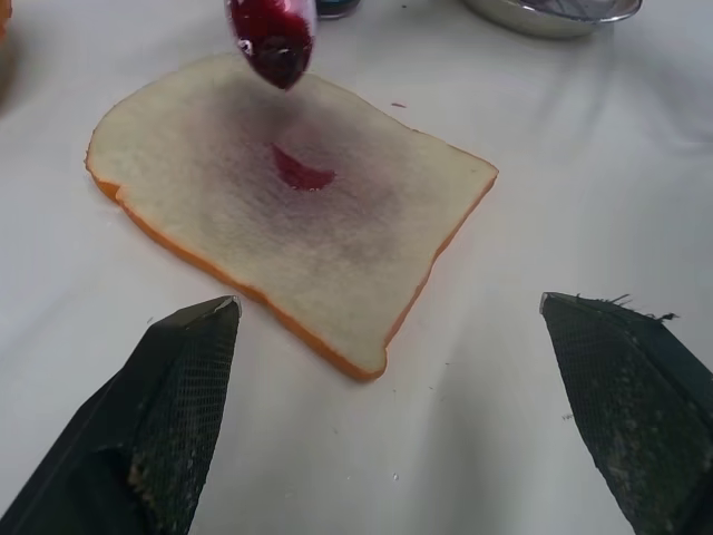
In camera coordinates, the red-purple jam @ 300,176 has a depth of 163 mm.
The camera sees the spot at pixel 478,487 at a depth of 121 mm.
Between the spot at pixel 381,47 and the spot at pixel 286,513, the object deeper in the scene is the spot at pixel 381,47.
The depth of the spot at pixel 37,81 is 180 mm.
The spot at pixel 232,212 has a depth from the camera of 148 mm.
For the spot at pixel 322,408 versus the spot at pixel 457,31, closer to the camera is the spot at pixel 322,408.
